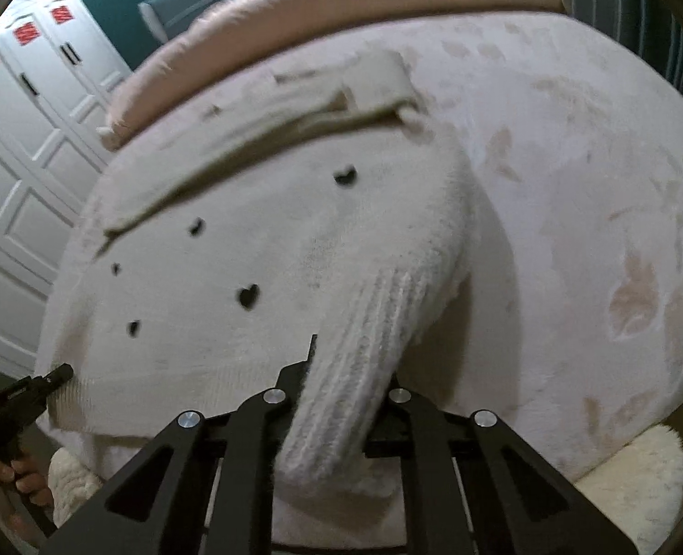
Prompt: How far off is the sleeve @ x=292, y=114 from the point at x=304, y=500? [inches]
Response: 13.8

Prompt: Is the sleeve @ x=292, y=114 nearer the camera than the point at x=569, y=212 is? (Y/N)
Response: N.

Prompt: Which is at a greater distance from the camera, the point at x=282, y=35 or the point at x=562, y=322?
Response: point at x=282, y=35

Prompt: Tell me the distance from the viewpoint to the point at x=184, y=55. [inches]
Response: 20.8

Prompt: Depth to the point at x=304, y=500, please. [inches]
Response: 5.3

